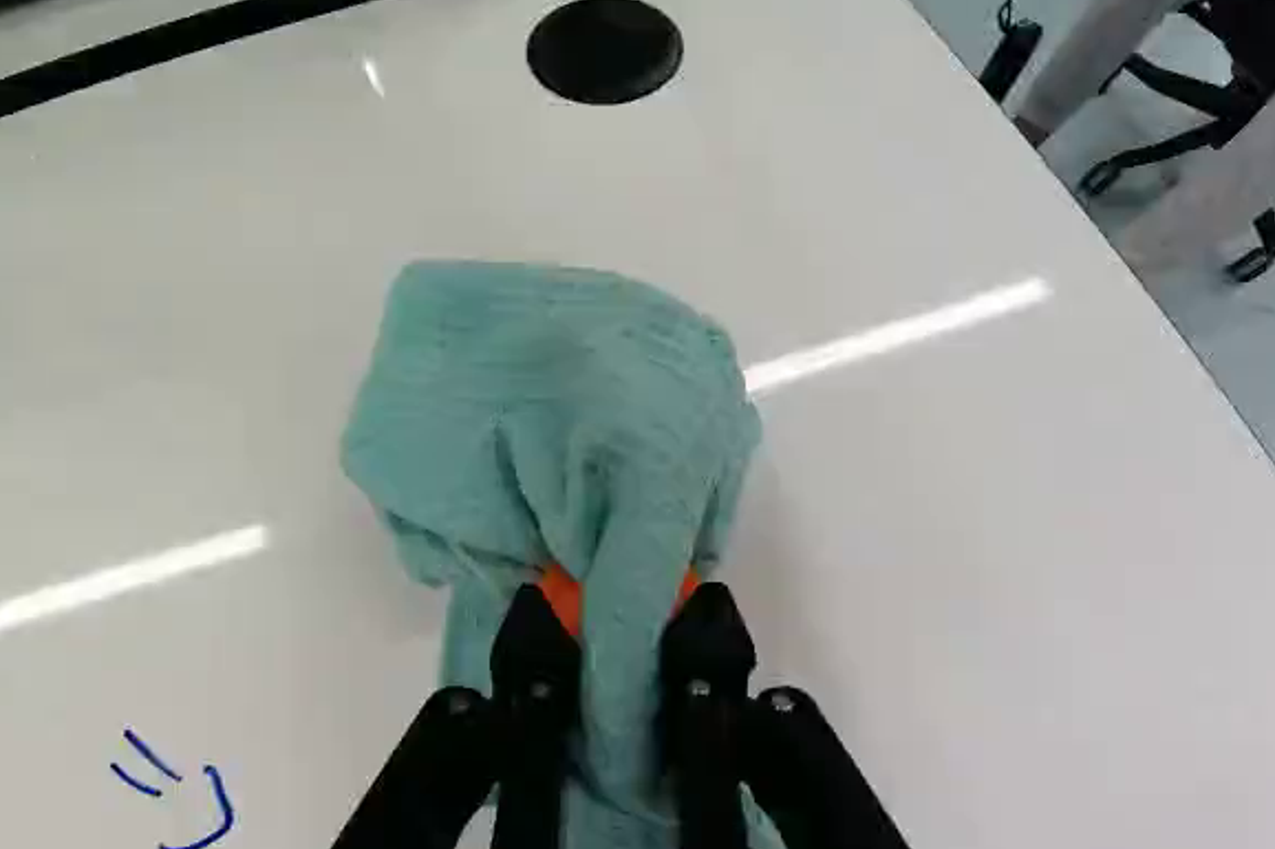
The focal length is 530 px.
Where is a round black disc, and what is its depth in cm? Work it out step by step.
Position in the image: (607, 51)
Edge pixels: (526, 50), (682, 50)
Apparent size = 682 - 526 = 156 px
Physical size ≈ 9.1 cm
Depth = focal length · physical size / apparent size = 530 · 9.1 / 156 = 30.9 cm
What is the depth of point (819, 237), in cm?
26.3
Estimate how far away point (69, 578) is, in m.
0.21
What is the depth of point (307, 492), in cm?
22.4
